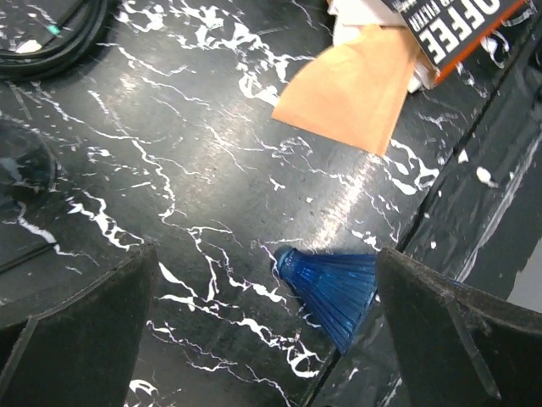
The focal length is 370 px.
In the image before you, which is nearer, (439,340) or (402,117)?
(439,340)

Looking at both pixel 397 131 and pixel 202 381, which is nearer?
pixel 202 381

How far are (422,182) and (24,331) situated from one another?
0.36 m

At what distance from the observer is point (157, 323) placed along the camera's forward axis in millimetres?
339

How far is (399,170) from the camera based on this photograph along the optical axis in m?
0.37

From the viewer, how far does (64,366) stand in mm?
83

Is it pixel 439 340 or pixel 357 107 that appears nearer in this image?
pixel 439 340

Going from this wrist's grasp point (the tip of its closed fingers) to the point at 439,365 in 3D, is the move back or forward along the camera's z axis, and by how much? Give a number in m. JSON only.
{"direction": "back", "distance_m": 0.056}

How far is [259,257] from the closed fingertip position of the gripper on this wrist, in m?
0.20

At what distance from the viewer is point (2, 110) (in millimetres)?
334

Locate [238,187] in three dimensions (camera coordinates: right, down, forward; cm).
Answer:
(-3.1, -1.5, 35.2)

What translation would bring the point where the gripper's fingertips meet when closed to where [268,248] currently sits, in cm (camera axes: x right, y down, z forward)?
(-0.1, 2.3, 20.2)

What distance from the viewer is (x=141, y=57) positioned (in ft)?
1.14

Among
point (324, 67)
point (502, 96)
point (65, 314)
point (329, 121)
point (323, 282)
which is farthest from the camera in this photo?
point (502, 96)

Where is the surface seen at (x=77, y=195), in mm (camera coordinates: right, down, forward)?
(-179, -7, 337)

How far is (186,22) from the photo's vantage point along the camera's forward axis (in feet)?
1.16

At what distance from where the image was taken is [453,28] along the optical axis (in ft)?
1.06

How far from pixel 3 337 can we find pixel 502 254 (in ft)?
1.39

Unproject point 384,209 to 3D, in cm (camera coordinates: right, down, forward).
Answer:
(11.3, 0.6, 36.4)

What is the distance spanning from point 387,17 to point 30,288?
40.2cm

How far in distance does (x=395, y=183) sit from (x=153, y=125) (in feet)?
0.79

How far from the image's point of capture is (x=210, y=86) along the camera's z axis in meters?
0.35

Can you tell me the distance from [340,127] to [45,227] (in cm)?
29.1

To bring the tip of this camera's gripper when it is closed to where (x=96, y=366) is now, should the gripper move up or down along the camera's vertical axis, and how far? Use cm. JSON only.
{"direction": "down", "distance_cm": 2.5}

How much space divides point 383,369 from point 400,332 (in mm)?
276

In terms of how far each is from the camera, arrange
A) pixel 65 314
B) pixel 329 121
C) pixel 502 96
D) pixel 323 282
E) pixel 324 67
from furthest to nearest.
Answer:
pixel 502 96, pixel 329 121, pixel 324 67, pixel 323 282, pixel 65 314

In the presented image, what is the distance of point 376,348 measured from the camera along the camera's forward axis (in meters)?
0.36
